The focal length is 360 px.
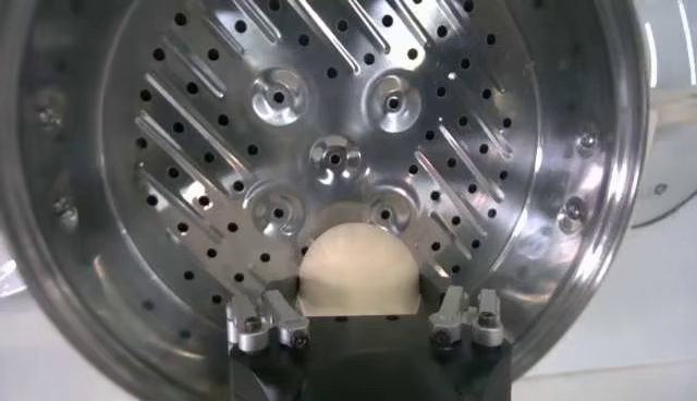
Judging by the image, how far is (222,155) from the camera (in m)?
0.22

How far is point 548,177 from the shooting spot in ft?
0.77

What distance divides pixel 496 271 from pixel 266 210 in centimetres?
16.6

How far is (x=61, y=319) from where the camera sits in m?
0.15

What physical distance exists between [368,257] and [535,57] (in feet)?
0.54

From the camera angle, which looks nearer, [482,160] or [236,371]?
[236,371]

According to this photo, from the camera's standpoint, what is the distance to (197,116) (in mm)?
214

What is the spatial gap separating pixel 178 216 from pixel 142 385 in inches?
3.91

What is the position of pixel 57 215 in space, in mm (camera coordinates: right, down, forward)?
(-137, 4, 165)

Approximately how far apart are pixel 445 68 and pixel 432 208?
9.2cm

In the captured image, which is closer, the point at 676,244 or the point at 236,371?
the point at 236,371

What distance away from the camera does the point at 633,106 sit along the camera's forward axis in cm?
17.3

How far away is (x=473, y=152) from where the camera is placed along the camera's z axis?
9.56 inches

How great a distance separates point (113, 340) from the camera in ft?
0.53

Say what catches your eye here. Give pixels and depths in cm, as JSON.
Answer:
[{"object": "baozi", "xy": [357, 272], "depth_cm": 22.8}, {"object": "tray", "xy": [327, 110], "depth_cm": 22.4}]

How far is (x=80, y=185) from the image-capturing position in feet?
0.62

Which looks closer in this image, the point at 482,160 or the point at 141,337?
the point at 141,337

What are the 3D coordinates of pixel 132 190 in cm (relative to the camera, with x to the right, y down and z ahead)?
(-13.3, -1.0, 21.6)
